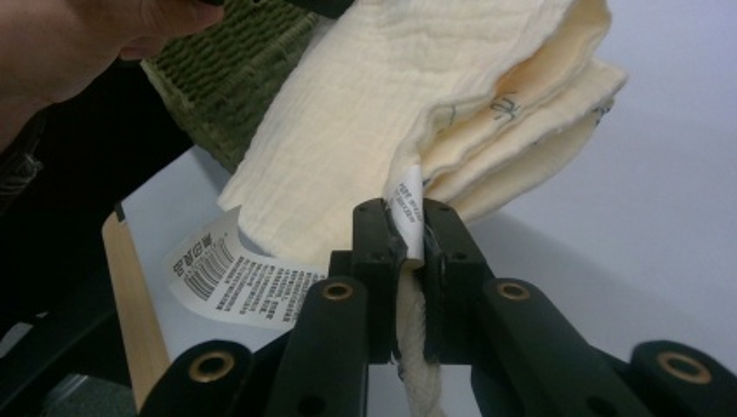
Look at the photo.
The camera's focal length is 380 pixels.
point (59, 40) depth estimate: 177mm
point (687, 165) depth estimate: 228mm
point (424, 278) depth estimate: 84mm
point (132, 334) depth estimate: 336mm
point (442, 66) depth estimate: 131mm
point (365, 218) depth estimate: 94mm
